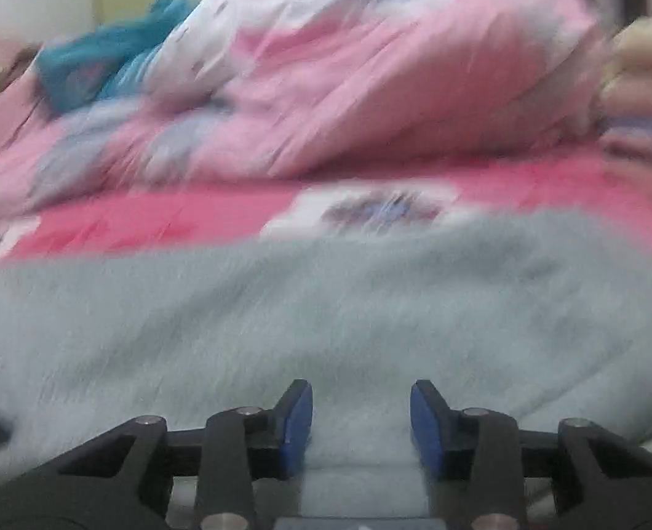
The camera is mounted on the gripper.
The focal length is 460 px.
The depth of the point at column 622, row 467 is 6.7 cm.
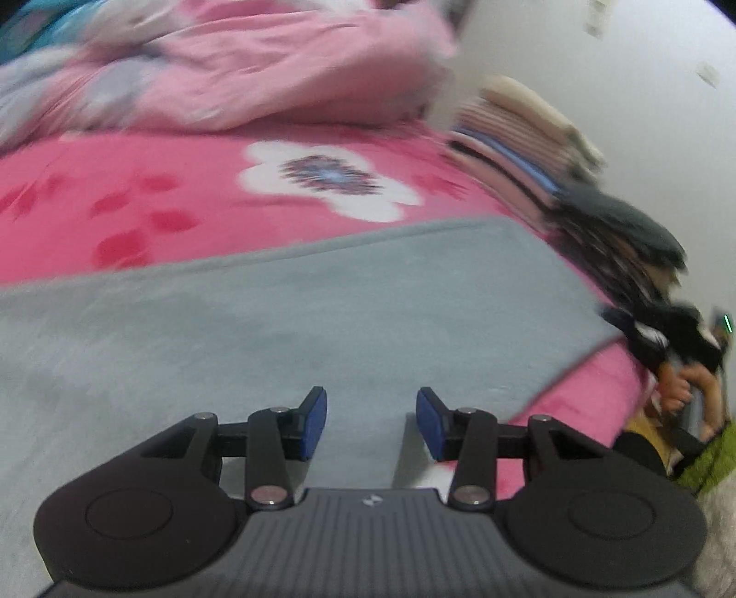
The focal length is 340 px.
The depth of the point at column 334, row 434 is 17.0 cm.
